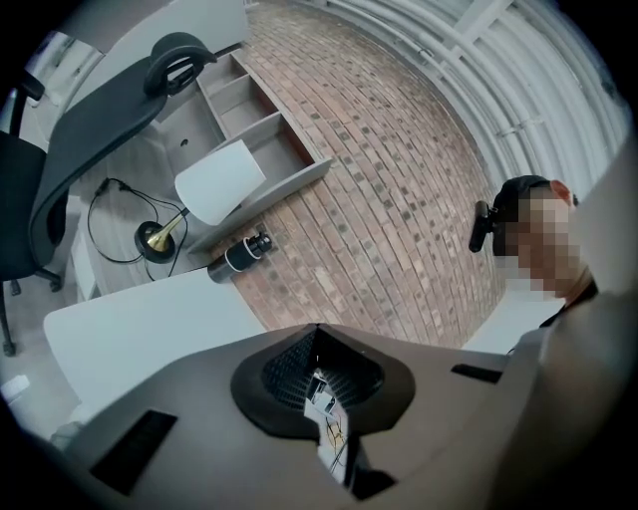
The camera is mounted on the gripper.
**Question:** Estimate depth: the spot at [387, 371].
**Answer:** Around 50 mm

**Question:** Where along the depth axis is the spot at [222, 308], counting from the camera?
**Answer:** Around 453 mm

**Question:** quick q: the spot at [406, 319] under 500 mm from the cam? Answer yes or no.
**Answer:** No

